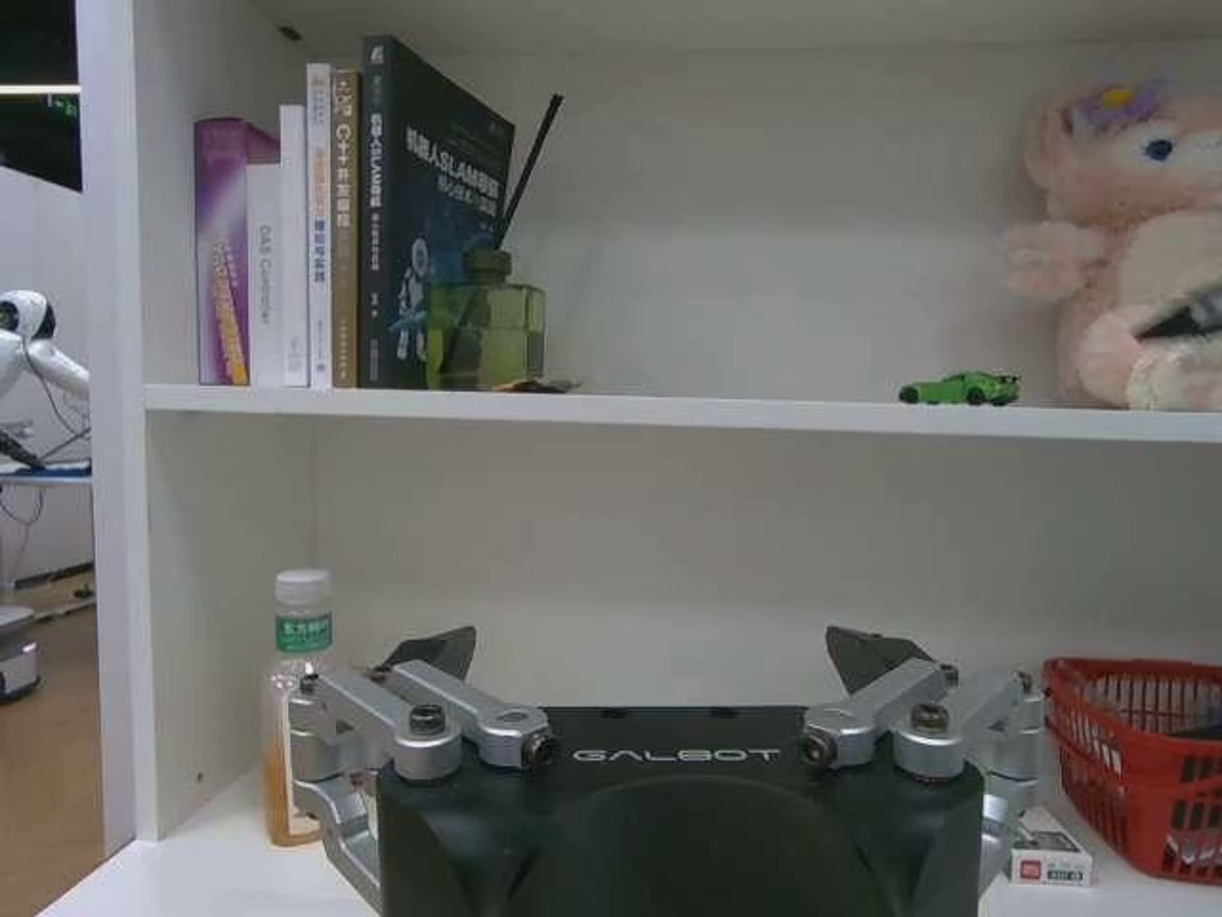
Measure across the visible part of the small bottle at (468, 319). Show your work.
Actual span ≈ 9.5 cm
Opposite edges: (428, 319), (543, 319)
Span in the image = 543 - 428 = 115 px
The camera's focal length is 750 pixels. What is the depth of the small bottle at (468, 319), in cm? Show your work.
Depth = focal length * actual span / span in the image = 750 * 9.5 / 115 = 62.0 cm
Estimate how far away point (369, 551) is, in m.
0.776
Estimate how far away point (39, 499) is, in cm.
362.1
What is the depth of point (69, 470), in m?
2.943
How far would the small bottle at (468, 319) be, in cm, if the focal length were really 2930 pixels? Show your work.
Depth = focal length * actual span / span in the image = 2930 * 9.5 / 115 = 242.0 cm
